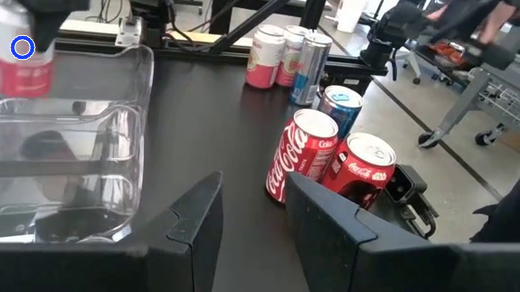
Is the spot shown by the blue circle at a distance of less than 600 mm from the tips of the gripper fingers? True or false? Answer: true
